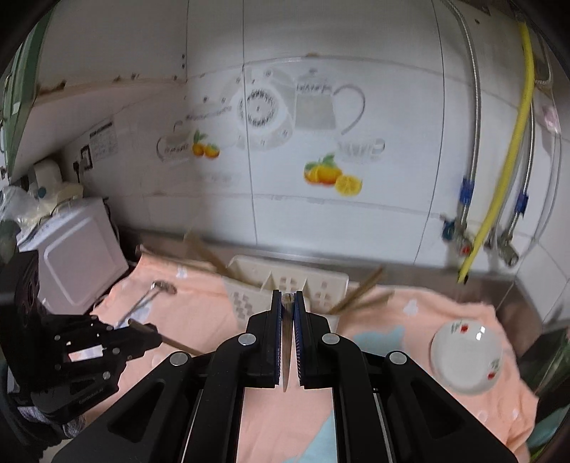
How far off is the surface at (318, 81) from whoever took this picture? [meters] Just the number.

0.269

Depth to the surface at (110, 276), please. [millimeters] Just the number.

491

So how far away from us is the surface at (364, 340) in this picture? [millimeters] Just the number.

377

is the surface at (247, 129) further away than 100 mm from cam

yep

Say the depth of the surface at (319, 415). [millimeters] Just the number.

258

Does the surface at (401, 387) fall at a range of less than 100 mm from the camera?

yep

